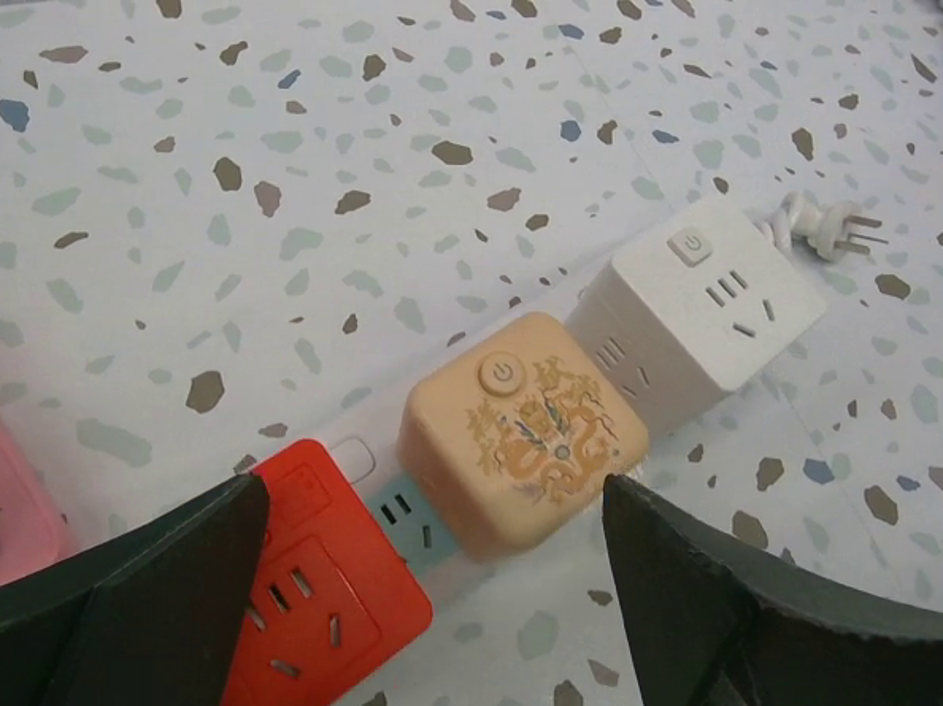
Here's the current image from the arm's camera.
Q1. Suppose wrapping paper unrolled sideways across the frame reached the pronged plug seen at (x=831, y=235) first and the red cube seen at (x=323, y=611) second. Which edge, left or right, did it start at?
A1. right

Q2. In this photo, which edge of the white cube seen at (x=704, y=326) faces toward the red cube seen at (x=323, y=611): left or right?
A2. left

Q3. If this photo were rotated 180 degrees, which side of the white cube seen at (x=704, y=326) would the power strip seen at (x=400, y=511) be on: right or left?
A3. right

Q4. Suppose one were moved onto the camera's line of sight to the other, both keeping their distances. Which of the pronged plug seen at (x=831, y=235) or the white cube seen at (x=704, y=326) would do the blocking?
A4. the white cube

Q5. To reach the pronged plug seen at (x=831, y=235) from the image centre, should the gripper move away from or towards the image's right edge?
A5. towards

